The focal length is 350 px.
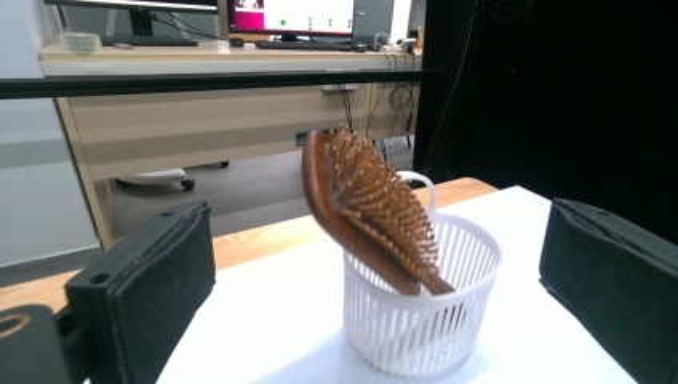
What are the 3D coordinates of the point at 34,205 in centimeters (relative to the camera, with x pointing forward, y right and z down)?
(113.0, -100.3, 4.3)

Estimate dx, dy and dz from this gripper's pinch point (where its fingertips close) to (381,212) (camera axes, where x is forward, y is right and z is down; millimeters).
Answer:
(92, 15, 4)

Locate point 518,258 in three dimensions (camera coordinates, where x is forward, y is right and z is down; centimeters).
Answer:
(43.7, 22.6, 8.3)

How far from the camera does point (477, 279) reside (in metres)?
0.32

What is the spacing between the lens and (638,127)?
1057mm

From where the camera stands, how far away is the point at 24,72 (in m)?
0.98

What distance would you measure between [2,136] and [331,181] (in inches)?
51.24

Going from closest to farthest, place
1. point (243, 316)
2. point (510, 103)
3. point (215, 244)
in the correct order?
point (243, 316) → point (215, 244) → point (510, 103)

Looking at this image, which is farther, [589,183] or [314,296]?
[589,183]

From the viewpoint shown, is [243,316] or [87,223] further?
[87,223]

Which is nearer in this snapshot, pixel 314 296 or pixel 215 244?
pixel 314 296

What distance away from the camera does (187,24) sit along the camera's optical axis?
1779 millimetres

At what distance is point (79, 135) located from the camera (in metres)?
1.14

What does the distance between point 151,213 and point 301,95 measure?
0.90 meters

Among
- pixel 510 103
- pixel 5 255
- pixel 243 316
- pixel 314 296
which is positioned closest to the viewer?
pixel 243 316

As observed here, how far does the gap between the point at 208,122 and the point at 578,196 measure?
1.41 metres

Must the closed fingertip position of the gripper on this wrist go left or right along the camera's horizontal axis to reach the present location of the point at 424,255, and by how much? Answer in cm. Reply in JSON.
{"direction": "right", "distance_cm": 4.7}

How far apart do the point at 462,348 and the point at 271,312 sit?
6.90 inches

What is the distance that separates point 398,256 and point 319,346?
0.467 feet

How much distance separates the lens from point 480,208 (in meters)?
0.55

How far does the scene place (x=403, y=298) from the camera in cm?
23.4

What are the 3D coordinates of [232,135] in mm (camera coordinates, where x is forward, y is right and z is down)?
(1409, -435, -233)

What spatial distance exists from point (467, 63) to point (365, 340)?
52.89 inches

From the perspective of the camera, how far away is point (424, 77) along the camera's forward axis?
4.429 ft

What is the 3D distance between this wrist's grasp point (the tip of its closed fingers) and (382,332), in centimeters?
17.7

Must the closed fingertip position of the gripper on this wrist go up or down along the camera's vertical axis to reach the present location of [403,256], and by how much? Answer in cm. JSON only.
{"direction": "down", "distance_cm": 3.3}

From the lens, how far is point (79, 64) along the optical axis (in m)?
1.01
